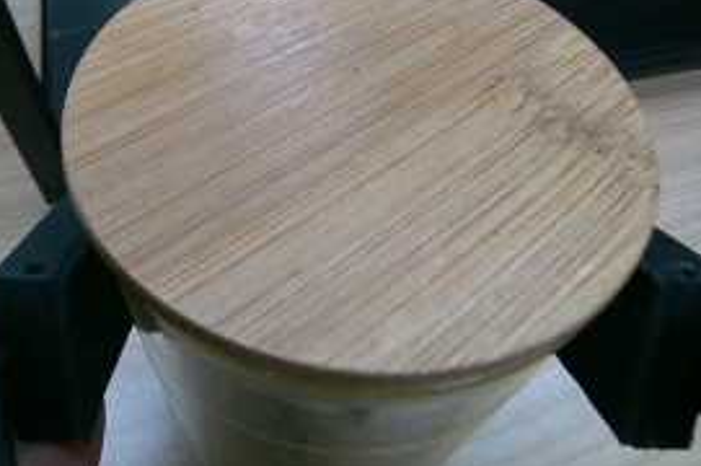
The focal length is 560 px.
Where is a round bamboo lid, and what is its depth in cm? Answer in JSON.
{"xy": [363, 164], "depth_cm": 6.2}
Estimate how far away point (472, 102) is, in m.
0.07
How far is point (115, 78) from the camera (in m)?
0.07
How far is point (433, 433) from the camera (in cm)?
6.4
